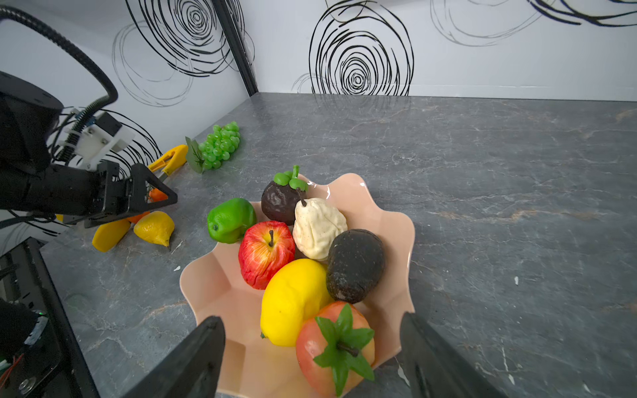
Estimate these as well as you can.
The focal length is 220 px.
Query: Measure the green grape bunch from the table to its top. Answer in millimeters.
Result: 53
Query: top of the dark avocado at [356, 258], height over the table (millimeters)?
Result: 86
